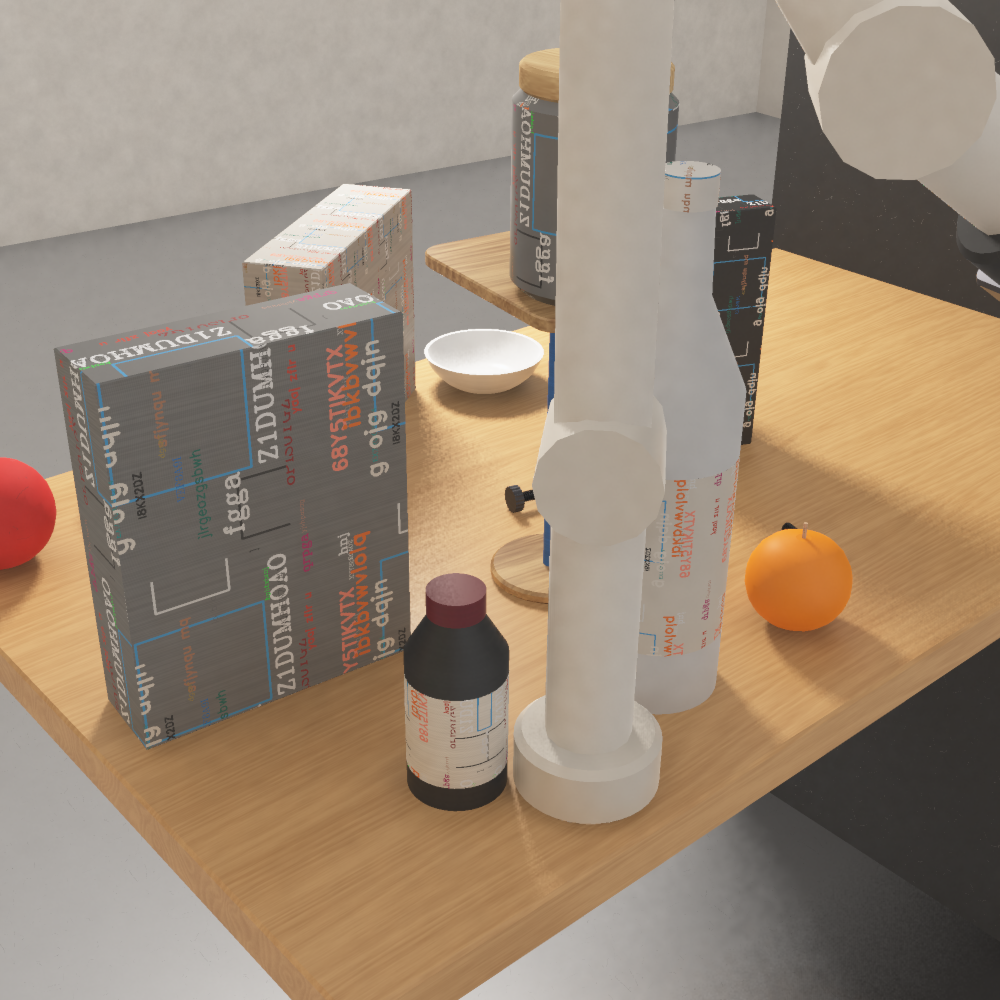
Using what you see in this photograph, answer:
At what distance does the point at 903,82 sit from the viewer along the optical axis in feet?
1.531

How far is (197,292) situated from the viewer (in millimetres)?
3410

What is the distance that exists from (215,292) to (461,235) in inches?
29.85

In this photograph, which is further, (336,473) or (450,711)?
(336,473)

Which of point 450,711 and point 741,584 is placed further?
point 741,584

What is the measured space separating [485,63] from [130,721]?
3914 millimetres

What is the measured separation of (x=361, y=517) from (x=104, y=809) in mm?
1140

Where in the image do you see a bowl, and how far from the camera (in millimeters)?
(484, 359), 1211 millimeters

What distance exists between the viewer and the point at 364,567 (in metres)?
0.789

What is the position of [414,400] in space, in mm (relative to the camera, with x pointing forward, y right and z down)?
(1154, -71, -83)

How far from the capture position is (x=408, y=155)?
14.242 ft

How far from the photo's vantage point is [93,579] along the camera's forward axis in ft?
2.440

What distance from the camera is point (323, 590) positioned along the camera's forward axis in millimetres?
778

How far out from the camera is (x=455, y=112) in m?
4.380

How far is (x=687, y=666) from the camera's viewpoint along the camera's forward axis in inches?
30.36

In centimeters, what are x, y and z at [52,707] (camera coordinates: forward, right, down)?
(78.5, -25.4, 11.8)

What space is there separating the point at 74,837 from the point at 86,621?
3.145ft

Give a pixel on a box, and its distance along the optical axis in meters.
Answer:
[241, 503], 0.722 meters

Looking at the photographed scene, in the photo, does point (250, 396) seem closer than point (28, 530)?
Yes
